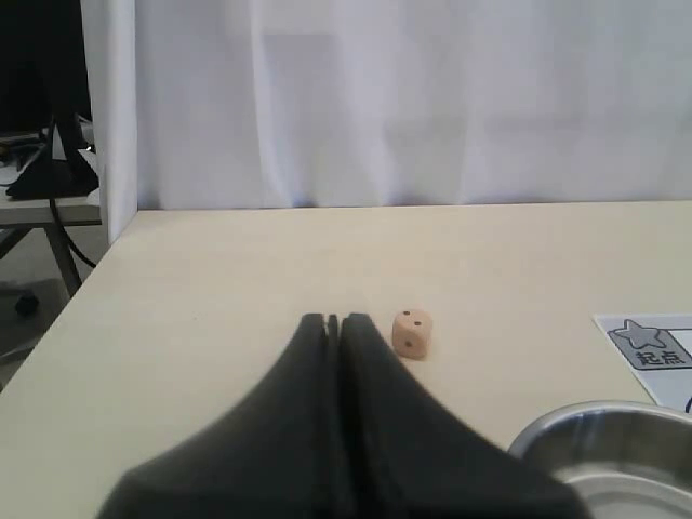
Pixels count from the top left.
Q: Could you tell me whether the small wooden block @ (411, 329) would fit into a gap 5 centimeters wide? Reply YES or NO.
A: YES
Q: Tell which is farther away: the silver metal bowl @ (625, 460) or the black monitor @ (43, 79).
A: I'd go with the black monitor.
